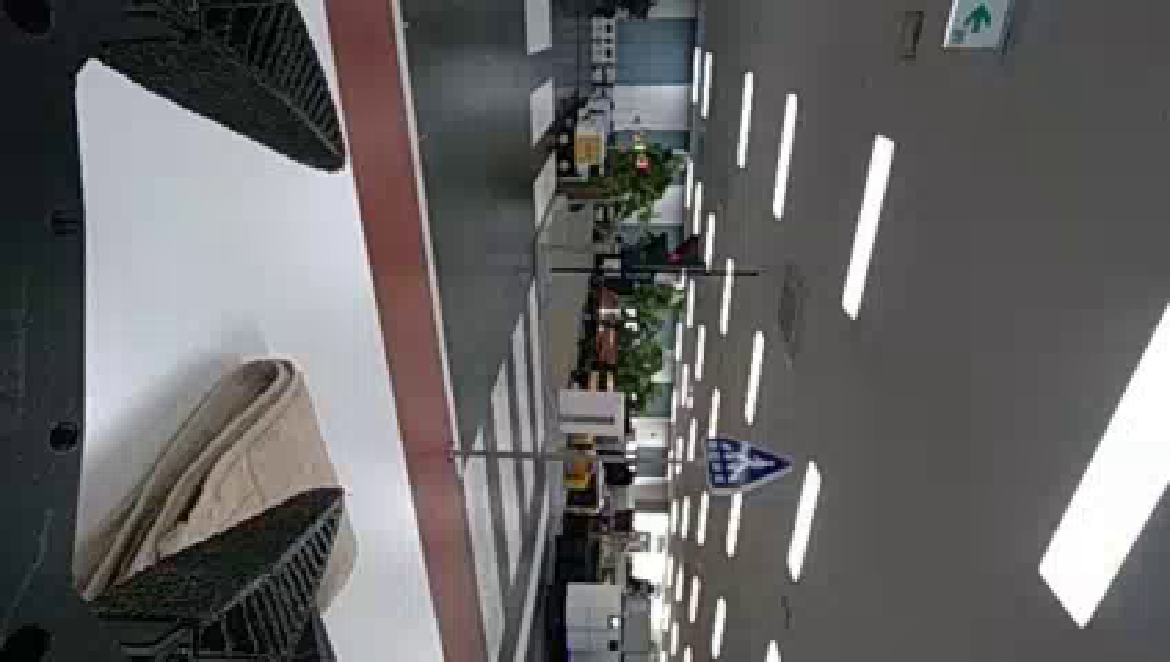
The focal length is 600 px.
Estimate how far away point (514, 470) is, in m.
5.62
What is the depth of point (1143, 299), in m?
1.90
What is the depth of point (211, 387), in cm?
35.2
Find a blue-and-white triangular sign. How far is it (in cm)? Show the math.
Location: (746, 467)
Edges: (707, 467), (790, 467)
Size in pixels = 790 − 707 = 83 px
Physical size ≈ 45.9 cm
Depth = focal length × physical size / size in pixels = 600 × 45.9 / 83 = 331.8 cm
